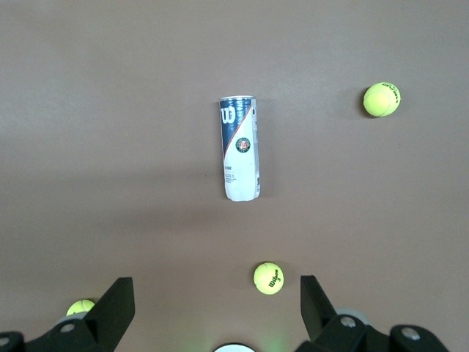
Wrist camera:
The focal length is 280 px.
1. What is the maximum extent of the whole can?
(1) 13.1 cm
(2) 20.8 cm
2
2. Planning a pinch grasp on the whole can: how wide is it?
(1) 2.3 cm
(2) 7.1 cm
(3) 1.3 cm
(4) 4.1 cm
2
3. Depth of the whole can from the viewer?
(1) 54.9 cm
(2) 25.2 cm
1
